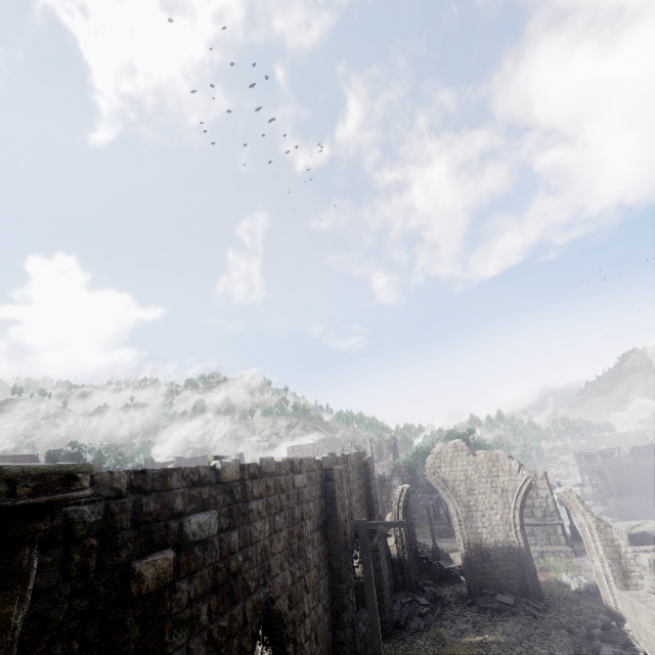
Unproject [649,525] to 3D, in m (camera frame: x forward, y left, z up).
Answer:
(32.06, -31.51, -19.39)

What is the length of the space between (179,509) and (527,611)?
58.5ft

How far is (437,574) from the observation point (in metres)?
20.6

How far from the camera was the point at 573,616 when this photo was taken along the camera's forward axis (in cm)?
1488

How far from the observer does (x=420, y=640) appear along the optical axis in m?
13.3

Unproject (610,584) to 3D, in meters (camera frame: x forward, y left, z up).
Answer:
(15.14, -13.08, -11.90)

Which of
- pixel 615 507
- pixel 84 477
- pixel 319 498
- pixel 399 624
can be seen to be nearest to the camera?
pixel 84 477

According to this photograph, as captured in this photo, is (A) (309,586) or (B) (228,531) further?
(A) (309,586)

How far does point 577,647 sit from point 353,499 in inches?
378

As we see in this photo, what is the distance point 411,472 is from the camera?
48.0 meters

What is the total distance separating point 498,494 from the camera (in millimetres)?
17719

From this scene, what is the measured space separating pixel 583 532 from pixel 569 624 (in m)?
4.10

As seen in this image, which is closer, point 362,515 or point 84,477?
point 84,477

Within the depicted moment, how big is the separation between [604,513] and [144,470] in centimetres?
7433

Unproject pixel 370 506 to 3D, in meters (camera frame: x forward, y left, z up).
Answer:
(15.54, -2.06, -8.47)

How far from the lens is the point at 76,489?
93.7 inches

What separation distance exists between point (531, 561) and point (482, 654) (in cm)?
677

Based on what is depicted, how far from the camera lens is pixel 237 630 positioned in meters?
5.82

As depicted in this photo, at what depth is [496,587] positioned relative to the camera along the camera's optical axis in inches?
650

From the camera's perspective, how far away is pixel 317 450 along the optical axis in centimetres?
6334

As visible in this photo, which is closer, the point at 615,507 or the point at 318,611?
the point at 318,611

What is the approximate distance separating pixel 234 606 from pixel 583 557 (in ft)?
94.4

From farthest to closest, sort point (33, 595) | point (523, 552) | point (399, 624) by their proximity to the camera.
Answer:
point (523, 552) → point (399, 624) → point (33, 595)
